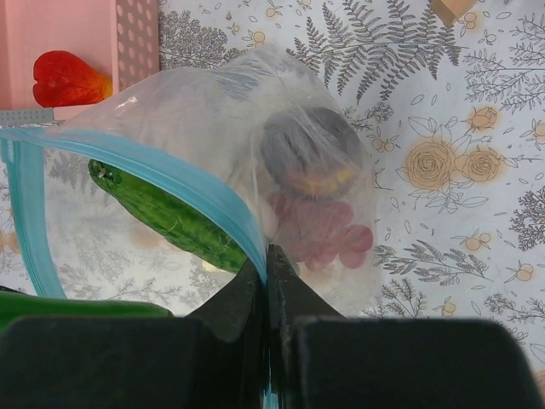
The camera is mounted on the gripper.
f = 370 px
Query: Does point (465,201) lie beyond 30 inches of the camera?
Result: No
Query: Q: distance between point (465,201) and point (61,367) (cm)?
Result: I'd say 34.0 centimetres.
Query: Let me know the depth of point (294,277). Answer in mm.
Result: Around 106 millimetres.
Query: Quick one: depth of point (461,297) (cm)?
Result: Its depth is about 32.3 centimetres.
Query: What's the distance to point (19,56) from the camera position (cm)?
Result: It's roughly 41.3 centimetres from the lens.
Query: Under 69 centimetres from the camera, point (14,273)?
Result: Yes
